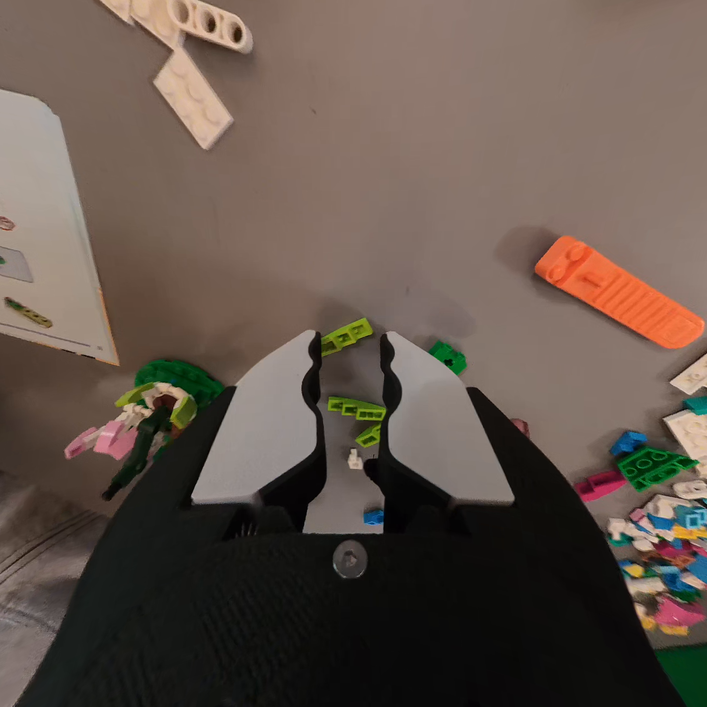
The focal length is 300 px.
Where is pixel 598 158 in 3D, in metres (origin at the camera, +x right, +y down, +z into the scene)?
(0.083, -0.066, 0.100)

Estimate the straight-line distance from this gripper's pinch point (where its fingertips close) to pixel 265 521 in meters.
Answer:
0.097

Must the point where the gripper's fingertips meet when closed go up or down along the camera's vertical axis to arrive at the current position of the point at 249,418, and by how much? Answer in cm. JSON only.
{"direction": "down", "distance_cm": 2.6}

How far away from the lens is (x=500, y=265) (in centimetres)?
12.3

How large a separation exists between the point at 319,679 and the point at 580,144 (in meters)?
0.151

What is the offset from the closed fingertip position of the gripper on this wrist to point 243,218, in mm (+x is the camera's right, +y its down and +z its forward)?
(-47, -50, -16)

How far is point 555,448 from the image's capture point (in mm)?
167

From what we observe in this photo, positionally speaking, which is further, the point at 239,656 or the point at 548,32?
the point at 548,32

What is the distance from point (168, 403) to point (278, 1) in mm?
173

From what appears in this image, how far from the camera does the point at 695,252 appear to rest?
11.0 cm

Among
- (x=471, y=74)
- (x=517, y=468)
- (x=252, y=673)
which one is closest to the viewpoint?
(x=252, y=673)

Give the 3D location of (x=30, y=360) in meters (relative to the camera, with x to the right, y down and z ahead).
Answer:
(-0.212, 0.005, 0.195)

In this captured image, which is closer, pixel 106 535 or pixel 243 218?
pixel 106 535

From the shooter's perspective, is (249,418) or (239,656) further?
(249,418)

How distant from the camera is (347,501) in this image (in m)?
0.223

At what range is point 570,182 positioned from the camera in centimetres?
10.5

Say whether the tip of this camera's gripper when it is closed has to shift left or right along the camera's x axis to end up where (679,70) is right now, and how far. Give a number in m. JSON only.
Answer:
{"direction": "right", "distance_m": 0.097}

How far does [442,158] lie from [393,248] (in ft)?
0.115

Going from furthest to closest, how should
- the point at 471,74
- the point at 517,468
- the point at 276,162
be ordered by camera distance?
the point at 276,162 > the point at 471,74 > the point at 517,468

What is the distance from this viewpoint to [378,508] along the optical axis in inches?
8.72

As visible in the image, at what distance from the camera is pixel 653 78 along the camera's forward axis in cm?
8.9

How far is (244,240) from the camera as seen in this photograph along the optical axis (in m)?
0.133

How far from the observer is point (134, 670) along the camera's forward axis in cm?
3.9

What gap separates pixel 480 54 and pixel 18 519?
0.511 meters

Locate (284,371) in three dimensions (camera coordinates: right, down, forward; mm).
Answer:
(-23, 6, 100)

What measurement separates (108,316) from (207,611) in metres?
0.179

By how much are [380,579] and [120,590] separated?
43 mm
